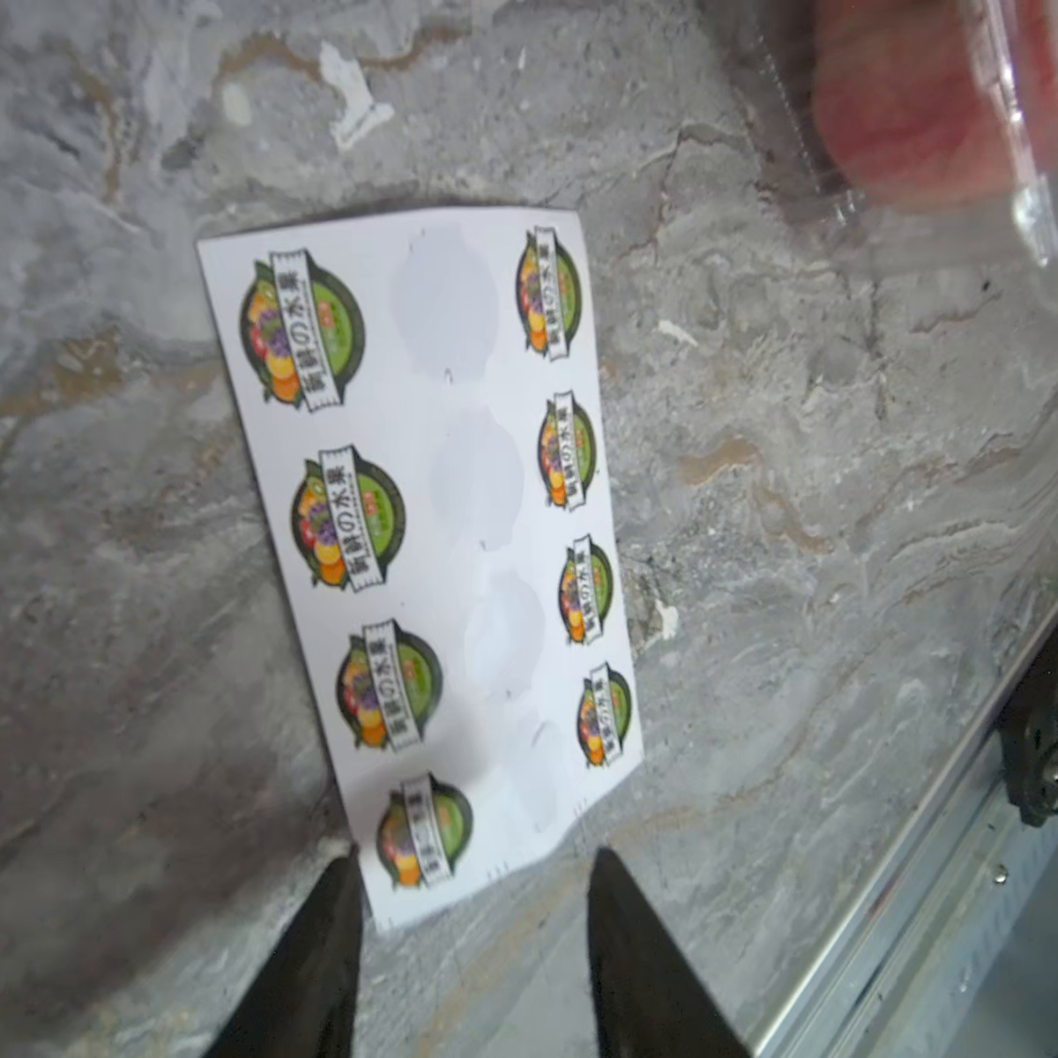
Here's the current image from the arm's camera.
The object referred to as the sticker sheet at (403, 328) is roughly 12.9 centimetres long.
Along the camera's viewing axis, the label at (291, 270) is 9.5 centimetres out.
A string stretched from the label at (291, 270) to the sticker sheet at (403, 328) would measure 2.0 centimetres.
